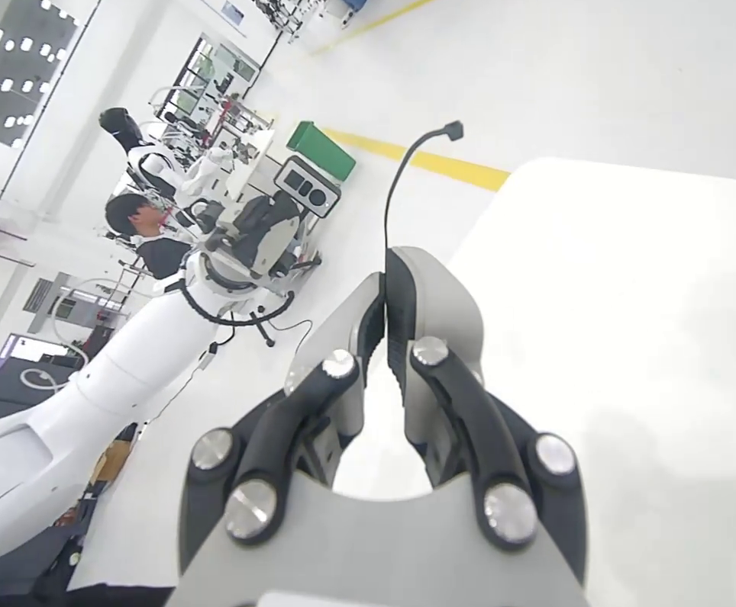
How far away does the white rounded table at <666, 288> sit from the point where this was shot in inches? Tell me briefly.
Looks like 11.9 inches.

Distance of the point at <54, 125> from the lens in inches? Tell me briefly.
Estimated at 245.5 inches.

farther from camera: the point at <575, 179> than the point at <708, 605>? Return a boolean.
True

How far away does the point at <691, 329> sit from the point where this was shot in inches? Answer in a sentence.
It's roughly 11.0 inches from the lens.

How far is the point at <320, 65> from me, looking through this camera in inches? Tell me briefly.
Roughly 186.1 inches.

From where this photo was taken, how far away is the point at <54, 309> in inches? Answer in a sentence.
That's 264.4 inches.

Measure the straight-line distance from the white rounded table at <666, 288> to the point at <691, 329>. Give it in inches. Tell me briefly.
About 1.7 inches.

